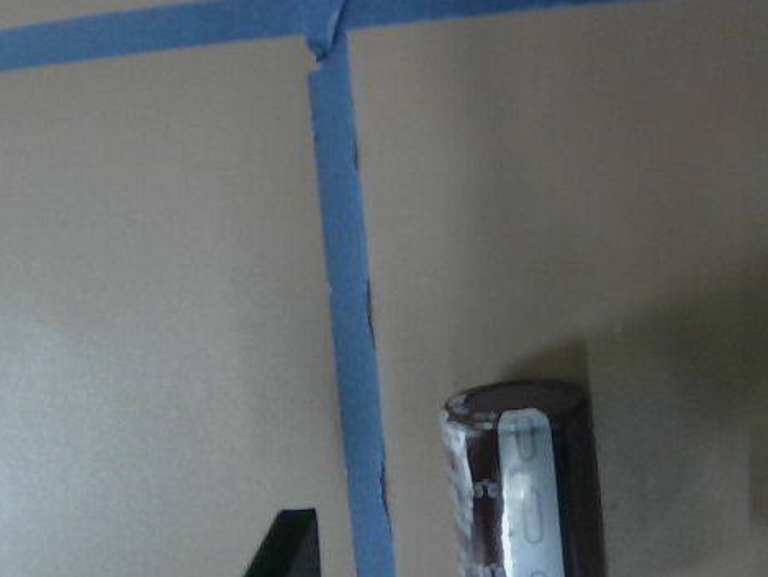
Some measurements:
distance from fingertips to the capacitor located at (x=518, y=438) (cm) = 3.2
